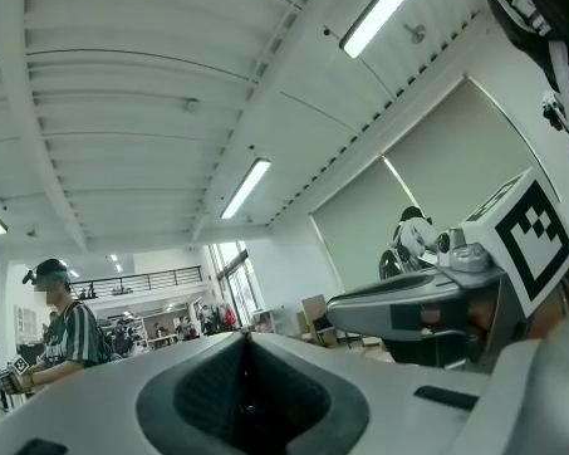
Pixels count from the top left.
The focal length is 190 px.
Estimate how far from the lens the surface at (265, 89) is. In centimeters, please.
Roughly 160.3 centimeters from the viewpoint.

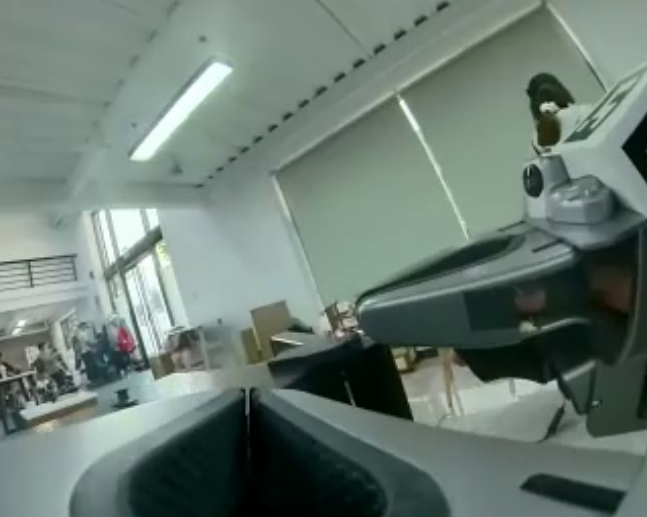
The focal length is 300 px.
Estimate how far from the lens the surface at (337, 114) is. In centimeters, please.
Roughly 341.9 centimeters from the viewpoint.

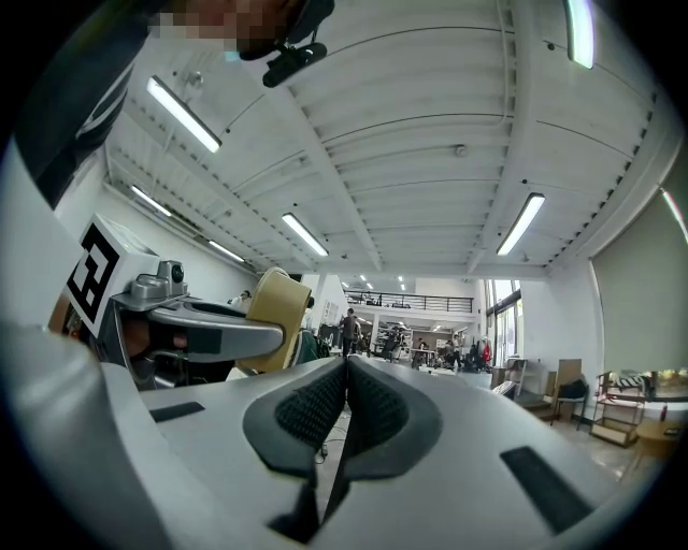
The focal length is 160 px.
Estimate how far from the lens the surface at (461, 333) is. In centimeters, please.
Roughly 468.1 centimeters from the viewpoint.

